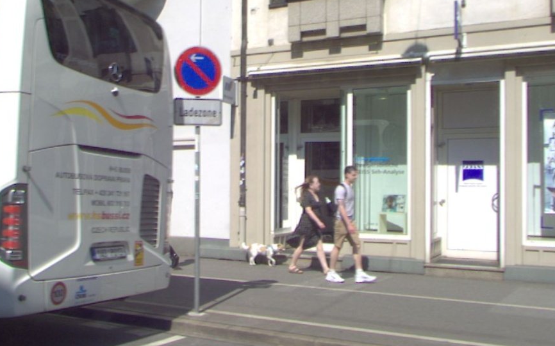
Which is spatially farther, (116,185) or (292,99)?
(292,99)

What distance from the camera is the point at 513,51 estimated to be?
420 inches

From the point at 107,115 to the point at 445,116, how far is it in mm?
8144

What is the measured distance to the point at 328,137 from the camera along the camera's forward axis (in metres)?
13.2

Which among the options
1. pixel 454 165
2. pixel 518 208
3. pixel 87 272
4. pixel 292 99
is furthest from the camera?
pixel 292 99

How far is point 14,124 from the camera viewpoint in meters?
4.96

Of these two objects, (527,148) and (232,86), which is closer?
(527,148)

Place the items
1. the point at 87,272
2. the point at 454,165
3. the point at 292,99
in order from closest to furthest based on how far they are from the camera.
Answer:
the point at 87,272 < the point at 454,165 < the point at 292,99

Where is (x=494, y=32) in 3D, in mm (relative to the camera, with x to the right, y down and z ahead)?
(3572, -2250, 10948)

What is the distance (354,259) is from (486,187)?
3404 mm

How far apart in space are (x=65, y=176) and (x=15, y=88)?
0.87 meters

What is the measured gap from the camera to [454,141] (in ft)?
40.7

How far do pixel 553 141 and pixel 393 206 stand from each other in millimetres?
2875

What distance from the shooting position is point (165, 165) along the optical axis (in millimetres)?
6948

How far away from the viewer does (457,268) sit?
10.9 m

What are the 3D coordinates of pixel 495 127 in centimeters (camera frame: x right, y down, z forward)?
(398, -81, 1213)

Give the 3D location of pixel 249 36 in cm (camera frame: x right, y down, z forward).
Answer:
(-60, -266, 1275)

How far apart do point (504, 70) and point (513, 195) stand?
6.59ft

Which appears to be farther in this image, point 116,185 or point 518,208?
point 518,208

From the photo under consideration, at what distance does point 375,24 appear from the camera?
11482 millimetres

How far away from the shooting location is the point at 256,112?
1266cm

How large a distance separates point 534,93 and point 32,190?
9.60 meters

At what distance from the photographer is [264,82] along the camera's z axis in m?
12.5
